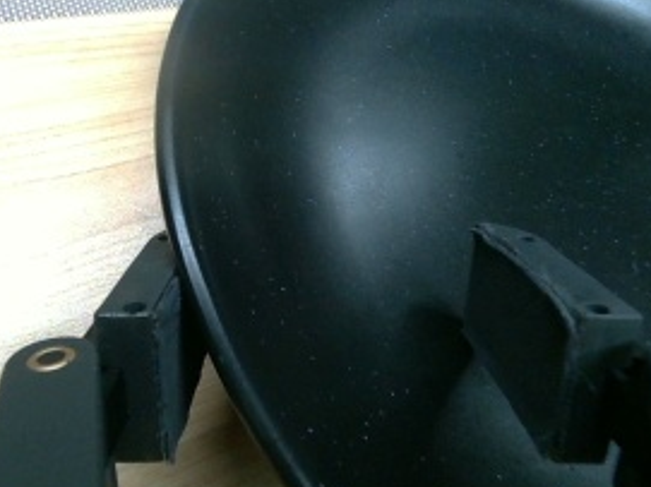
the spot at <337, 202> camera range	0.120 m
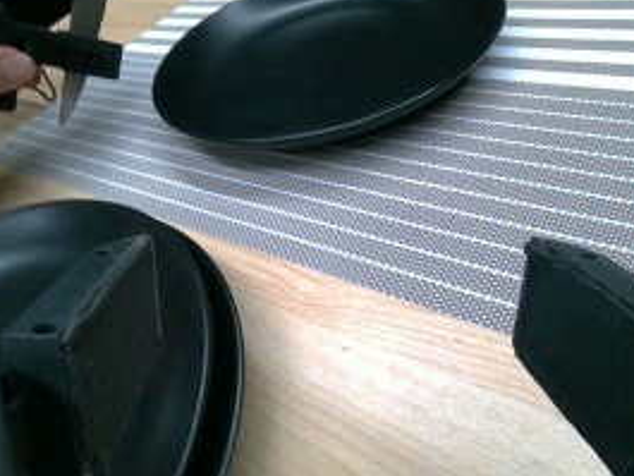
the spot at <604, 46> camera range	0.283 m
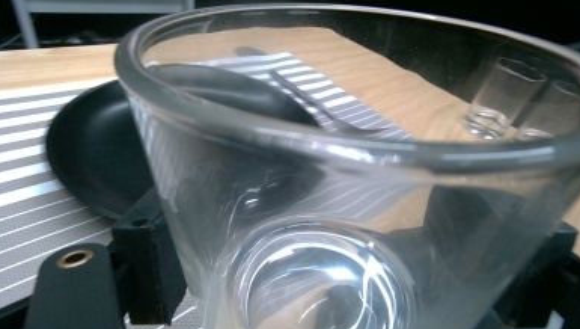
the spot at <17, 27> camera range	1.498 m
